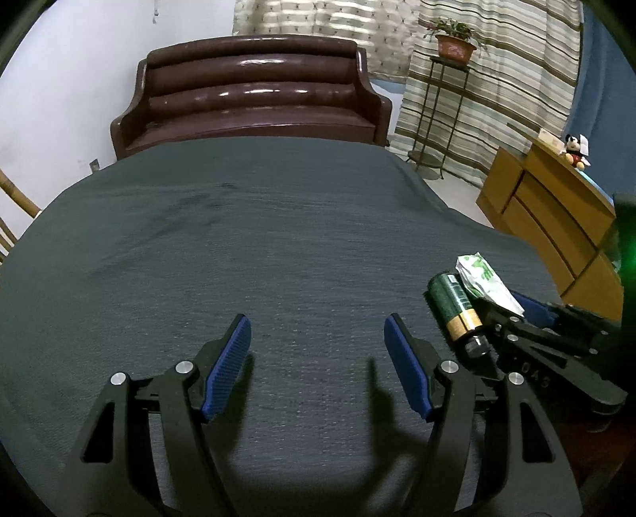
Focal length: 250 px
Is the surface at column 307, row 140 at a shallower depth than the surface at column 391, row 378? Answer in JSON. -> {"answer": false}
For the log: distance between the surface at column 140, row 96 and the surface at column 228, row 277, in inches? Answer in JSON. -> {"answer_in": 75.4}
Is the surface at column 450, row 358 nearer the camera than the surface at column 157, row 364 is? Answer in JSON. -> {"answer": false}
What is the distance between the camera and the surface at column 324, row 333, in inches? Answer in JSON. -> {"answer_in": 5.9}
